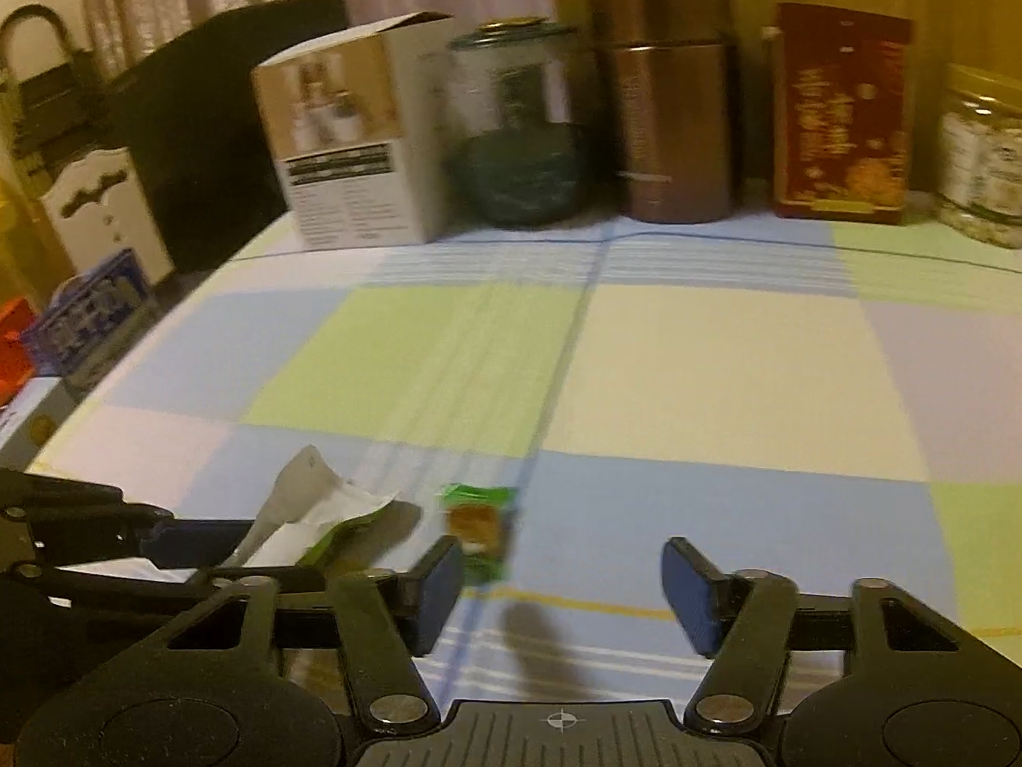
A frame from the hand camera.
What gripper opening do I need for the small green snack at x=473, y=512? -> 2.3 cm
